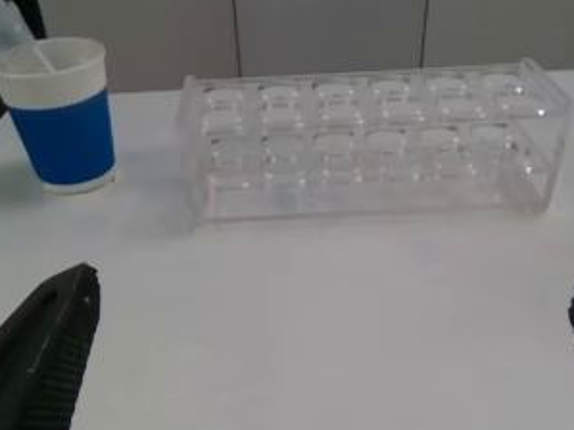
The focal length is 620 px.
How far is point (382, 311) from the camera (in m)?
0.34
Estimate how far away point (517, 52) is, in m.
1.20
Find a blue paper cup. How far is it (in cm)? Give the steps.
Position in the image: (54, 100)
Endpoints: (38, 42), (97, 186)
Apparent span = sqrt((97 - 38)^2 + (186 - 42)^2) = 156 px
Real span: about 10.9 cm
Depth = focal length * real span / apparent span = 620 * 10.9 / 156 = 43.3 cm
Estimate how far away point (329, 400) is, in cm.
29.6
